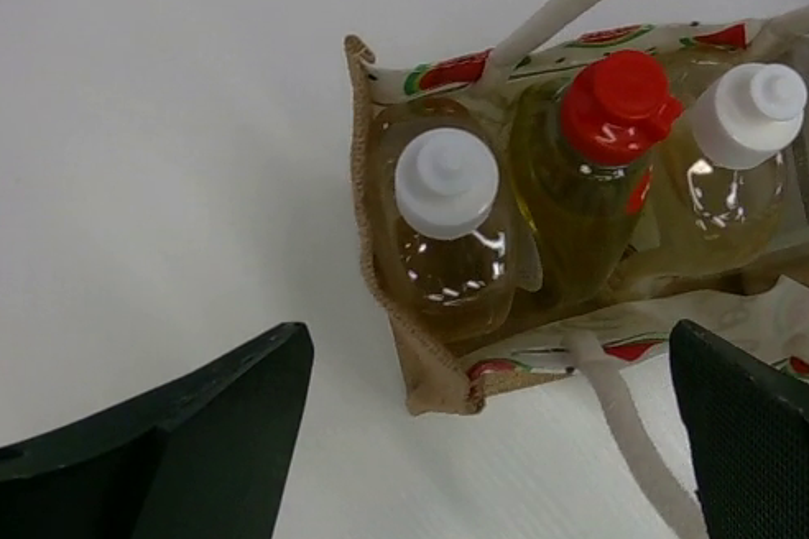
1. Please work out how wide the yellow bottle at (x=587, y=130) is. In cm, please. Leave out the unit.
4.7
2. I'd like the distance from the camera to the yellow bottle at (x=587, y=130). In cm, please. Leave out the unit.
17.9
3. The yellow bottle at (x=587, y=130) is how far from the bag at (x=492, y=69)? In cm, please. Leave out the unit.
6.0
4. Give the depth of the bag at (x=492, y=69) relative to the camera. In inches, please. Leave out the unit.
8.8
